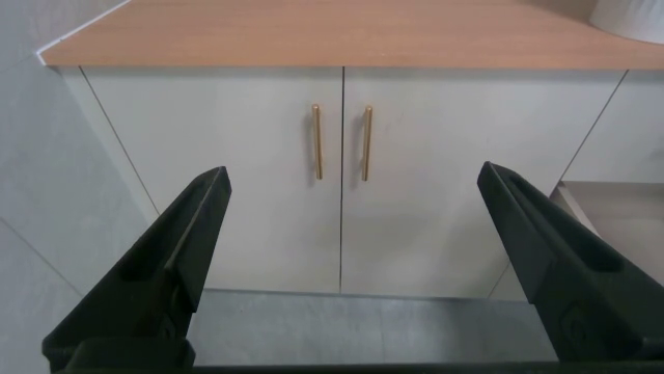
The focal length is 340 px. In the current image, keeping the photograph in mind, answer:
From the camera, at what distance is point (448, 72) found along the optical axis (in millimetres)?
482

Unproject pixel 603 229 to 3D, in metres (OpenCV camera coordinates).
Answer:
(0.602, 0.080, 0.717)

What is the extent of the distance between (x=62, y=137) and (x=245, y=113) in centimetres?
30.1

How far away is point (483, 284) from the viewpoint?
88.7 centimetres

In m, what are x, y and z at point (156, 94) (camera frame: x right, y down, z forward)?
(-0.280, -0.160, 0.540)

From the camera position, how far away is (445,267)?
842 mm

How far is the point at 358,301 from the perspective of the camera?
1.05m

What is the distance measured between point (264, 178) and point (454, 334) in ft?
2.45

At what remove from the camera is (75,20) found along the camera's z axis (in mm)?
555

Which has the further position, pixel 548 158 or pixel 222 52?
pixel 548 158

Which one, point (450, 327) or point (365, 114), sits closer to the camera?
point (365, 114)

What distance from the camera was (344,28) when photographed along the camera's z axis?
571 millimetres

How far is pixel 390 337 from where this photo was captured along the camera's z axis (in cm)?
98.1

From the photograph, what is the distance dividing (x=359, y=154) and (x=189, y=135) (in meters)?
0.30

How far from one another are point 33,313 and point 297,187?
1.523 ft

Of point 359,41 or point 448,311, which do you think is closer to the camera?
point 359,41

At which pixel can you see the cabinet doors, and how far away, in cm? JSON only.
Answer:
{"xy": [348, 197], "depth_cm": 68.4}

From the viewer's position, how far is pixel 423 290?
0.92 metres
